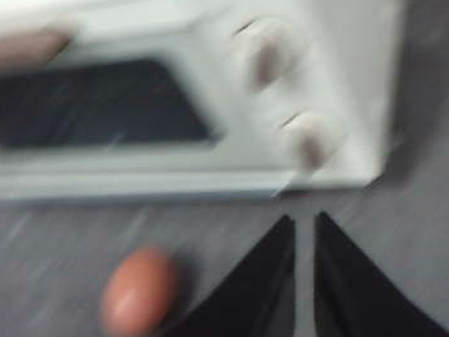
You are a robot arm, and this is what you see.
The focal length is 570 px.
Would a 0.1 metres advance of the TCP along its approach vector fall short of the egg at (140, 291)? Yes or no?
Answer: Yes.
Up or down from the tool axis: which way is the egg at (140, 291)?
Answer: Down.
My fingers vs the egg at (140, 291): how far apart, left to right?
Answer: 10.4 centimetres left.
